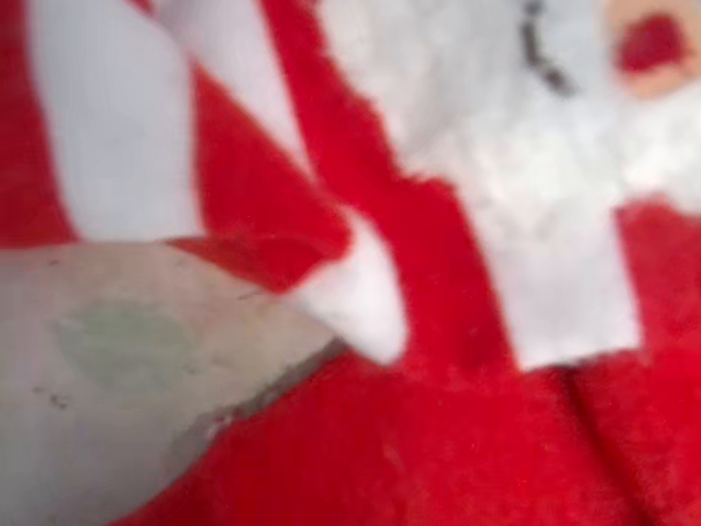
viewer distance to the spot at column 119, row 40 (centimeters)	7
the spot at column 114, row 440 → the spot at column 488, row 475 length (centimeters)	5
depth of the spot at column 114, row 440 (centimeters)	9
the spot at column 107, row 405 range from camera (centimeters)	9
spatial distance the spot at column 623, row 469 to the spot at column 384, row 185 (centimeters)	5
